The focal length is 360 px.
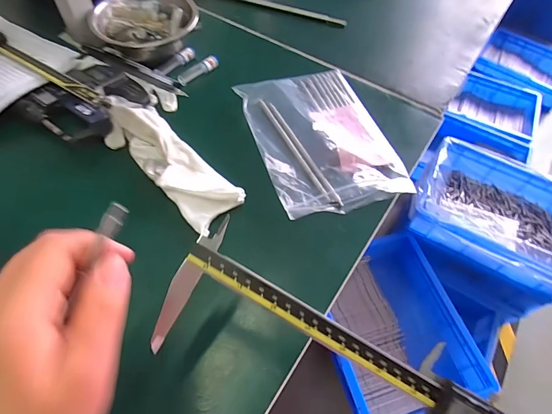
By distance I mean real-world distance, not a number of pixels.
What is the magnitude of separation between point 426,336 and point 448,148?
0.489 meters

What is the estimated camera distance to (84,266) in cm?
17.2

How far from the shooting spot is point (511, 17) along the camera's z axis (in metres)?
1.569

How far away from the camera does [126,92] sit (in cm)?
41.7

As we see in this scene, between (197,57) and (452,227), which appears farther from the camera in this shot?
(452,227)

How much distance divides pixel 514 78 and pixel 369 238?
138.3 cm

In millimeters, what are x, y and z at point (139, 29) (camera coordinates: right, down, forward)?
(-167, -217, 439)

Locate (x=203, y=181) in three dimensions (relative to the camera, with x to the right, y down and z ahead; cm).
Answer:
(-7.3, -2.6, 36.3)

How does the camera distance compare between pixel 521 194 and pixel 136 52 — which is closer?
pixel 136 52

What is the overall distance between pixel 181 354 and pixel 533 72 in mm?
1673

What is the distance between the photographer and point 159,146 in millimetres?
378

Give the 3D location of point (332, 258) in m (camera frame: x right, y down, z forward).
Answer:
(0.053, 0.048, 0.338)

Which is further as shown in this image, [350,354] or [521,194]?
[521,194]

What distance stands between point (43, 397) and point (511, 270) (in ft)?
3.056

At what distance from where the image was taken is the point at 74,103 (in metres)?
0.402

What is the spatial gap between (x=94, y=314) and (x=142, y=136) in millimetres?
259

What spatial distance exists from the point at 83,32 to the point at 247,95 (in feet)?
0.740

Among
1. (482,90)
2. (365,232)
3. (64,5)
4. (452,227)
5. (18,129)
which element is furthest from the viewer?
(482,90)

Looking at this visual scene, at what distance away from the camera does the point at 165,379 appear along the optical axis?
0.283 meters

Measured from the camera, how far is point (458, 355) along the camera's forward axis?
0.831 meters

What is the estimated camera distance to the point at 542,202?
3.110 ft

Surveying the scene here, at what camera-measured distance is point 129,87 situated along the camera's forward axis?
1.382 ft

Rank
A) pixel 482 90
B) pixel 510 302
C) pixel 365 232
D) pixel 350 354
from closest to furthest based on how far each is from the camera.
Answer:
pixel 350 354 < pixel 365 232 < pixel 510 302 < pixel 482 90
